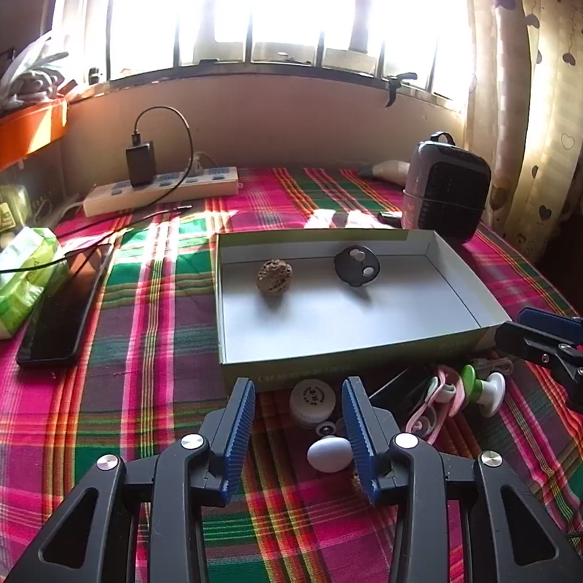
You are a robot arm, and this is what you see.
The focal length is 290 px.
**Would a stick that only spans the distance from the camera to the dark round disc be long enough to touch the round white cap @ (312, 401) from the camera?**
Yes

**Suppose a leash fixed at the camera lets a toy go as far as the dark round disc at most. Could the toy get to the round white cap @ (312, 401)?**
Yes

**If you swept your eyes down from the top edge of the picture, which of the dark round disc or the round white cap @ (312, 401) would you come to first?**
The dark round disc

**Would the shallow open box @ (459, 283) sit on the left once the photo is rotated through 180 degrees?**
Yes

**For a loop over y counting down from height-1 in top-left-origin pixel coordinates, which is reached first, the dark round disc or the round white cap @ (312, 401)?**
The round white cap

